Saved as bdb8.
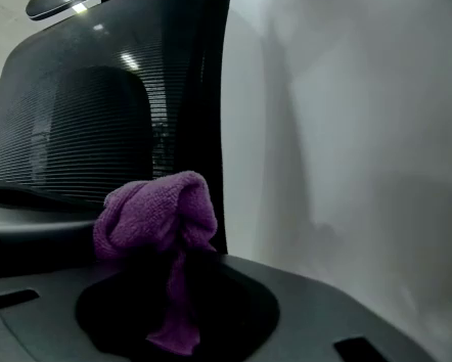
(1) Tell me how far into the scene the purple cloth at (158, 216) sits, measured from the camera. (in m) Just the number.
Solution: 0.076
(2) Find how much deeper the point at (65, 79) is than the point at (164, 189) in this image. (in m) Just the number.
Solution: 0.022
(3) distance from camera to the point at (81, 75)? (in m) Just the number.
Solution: 0.105
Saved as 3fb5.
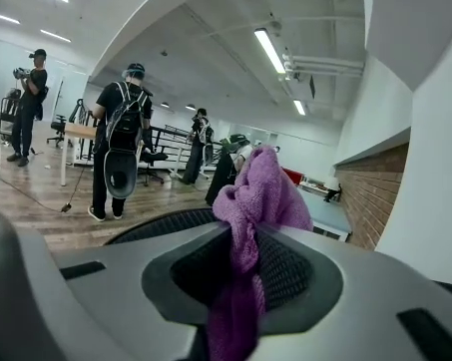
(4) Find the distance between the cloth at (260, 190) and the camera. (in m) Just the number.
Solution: 0.111
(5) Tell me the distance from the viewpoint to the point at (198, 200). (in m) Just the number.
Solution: 2.956
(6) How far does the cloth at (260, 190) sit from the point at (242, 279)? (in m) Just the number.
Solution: 0.071
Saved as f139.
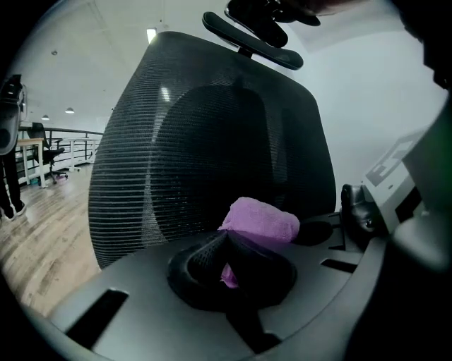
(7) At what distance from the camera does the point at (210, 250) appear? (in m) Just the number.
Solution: 0.078
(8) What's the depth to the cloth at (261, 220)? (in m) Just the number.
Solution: 0.111
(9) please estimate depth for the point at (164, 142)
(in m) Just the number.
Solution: 0.109
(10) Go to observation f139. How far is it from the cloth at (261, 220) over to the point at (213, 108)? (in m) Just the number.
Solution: 0.157
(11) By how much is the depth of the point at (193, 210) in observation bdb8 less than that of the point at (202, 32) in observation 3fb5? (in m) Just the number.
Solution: 2.097
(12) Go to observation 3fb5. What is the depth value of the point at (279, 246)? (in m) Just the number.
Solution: 0.082
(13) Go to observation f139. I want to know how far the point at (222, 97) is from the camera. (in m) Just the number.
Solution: 0.137
